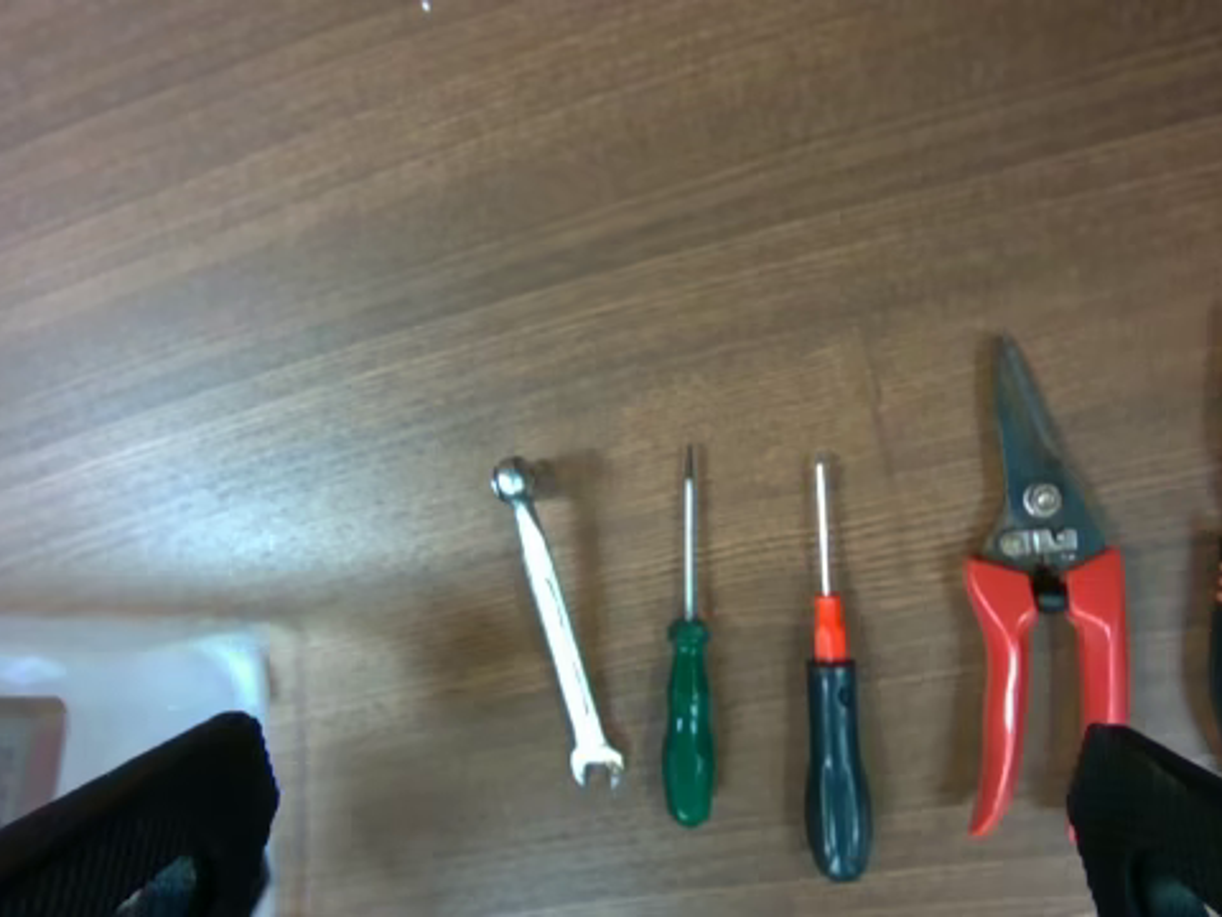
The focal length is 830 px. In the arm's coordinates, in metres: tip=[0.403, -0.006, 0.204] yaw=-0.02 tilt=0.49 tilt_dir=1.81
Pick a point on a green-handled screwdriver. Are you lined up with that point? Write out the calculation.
Green-handled screwdriver: pixel (691, 750)
Going straight down, the gripper lands at: (750, 576)
Gap right in the image ≈ -0.020 m
Gap up in the image ≈ -0.061 m
Image right, in the arm's axes = (cos(yaw), sin(yaw)) = (cos(-0.02), sin(-0.02)) = (1.000, -0.020)
Image up, in the arm's axes = (-sin(yaw), cos(yaw)) = (0.020, 1.000)
Move = gap right × image right + gap up × image up = -0.020 × (1.000, -0.020) + (-0.061) × (0.020, 1.000) = (-0.021, -0.061) m
Goal = tip + move = (0.403, -0.006) + (-0.021, -0.061) = (0.382, -0.067) m
Length of the move = √((-0.021)² + (-0.061)²) = 0.065 m
Lined up (within 0.02 m)? 0.065 ≥ 0.02, so no
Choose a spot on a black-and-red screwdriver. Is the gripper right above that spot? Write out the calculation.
Black-and-red screwdriver: pixel (838, 788)
Going straight down, the gripper lands at: (750, 576)
Gap right in the image ≈ 0.031 m
Gap up in the image ≈ -0.071 m
Image right, in the arm's axes = (cos(yaw), sin(yaw)) = (cos(-0.02), sin(-0.02)) = (1.000, -0.020)
Image up, in the arm's axes = (-sin(yaw), cos(yaw)) = (0.020, 1.000)
Move = gap right × image right + gap up × image up = 0.031 × (1.000, -0.020) + (-0.071) × (0.020, 1.000) = (0.030, -0.072) m
Goal = tip + move = (0.403, -0.006) + (0.030, -0.072) = (0.433, -0.078) m
Length of the move = √(0.030² + (-0.072)²) = 0.078 m
Lined up (within 0.02 m)? 0.078 ≥ 0.02, so no
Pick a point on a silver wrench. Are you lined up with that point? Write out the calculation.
Silver wrench: pixel (515, 480)
Going straight down, the gripper lands at: (750, 576)
Gap right in the image ≈ -0.083 m
Gap up in the image ≈ 0.034 m
Image right, in the arm's axes = (cos(yaw), sin(yaw)) = (cos(-0.02), sin(-0.02)) = (1.000, -0.020)
Image up, in the arm's axes = (-sin(yaw), cos(yaw)) = (0.020, 1.000)
Move = gap right × image right + gap up × image up = -0.083 × (1.000, -0.020) + 0.034 × (0.020, 1.000) = (-0.082, 0.036) m
Goal = tip + move = (0.403, -0.006) + (-0.082, 0.036) = (0.321, 0.030) m
Length of the move = √((-0.082)² + 0.036²) = 0.090 m
Lined up (within 0.02 m)? 0.090 ≥ 0.02, so no
